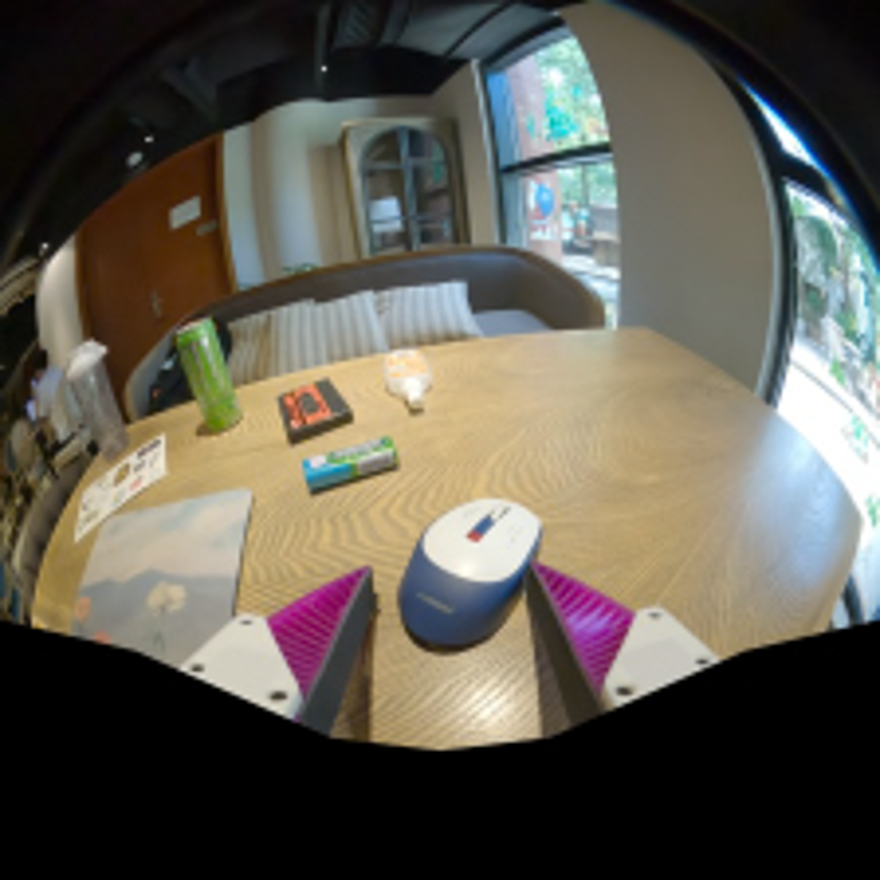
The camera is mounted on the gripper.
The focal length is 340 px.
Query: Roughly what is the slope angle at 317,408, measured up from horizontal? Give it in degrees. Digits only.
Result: 2
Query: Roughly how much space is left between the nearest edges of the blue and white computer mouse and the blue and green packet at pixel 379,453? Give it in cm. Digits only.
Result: 10.3
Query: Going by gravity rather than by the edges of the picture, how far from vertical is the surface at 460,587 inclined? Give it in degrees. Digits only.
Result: 65
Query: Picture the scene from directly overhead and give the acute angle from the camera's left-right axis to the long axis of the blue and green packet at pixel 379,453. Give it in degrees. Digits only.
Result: 22
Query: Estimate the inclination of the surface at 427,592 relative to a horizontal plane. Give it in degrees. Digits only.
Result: 38
